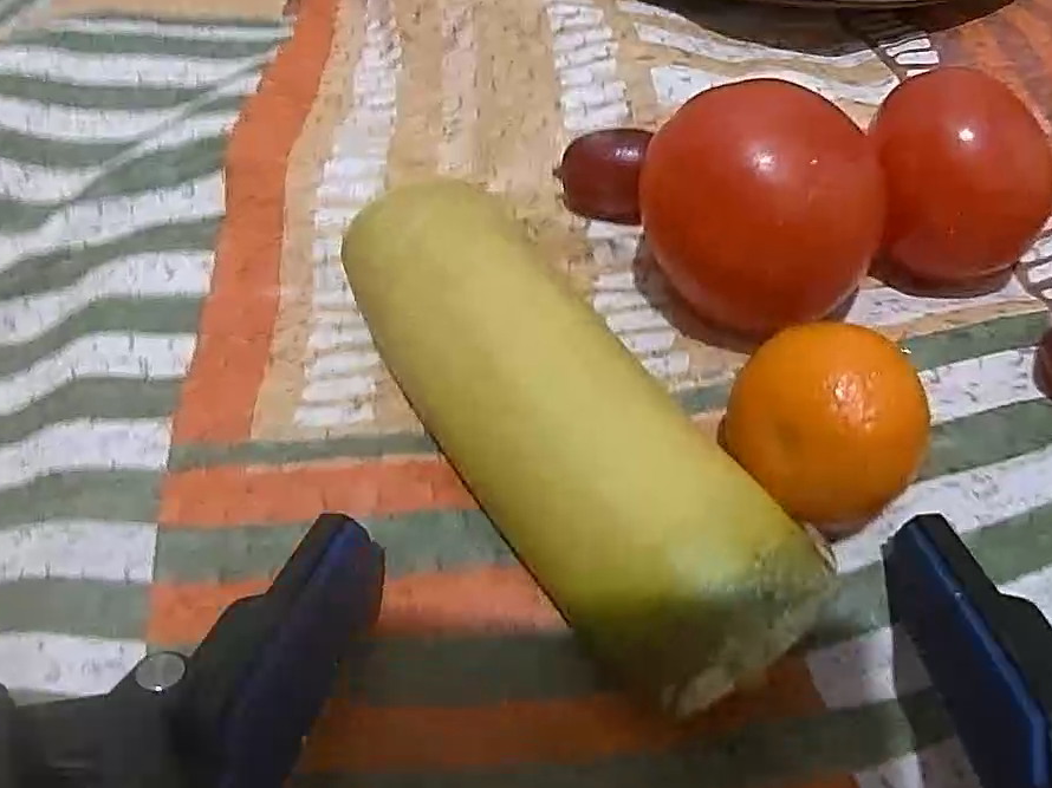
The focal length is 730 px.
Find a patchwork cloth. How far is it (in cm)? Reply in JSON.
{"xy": [77, 371], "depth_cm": 13.6}
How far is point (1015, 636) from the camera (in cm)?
7.5
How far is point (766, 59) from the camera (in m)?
0.196
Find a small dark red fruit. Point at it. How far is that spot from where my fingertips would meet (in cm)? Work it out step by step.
Where the fingertips would meet: pixel (634, 514), depth ≈ 13.1 cm
Small dark red fruit: pixel (603, 163), depth ≈ 15.6 cm
Forward = object depth - fingertip depth = 15.6 - 13.1 = 2.5 cm
Right of the fingertips ≈ -0.7 cm
Down from the fingertips ≈ -7.0 cm
Distance = √(forward² + right² + down²) = √(2.5² + (-0.7)² + (-7.0)²) = 7.5 cm
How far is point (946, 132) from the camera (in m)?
0.132
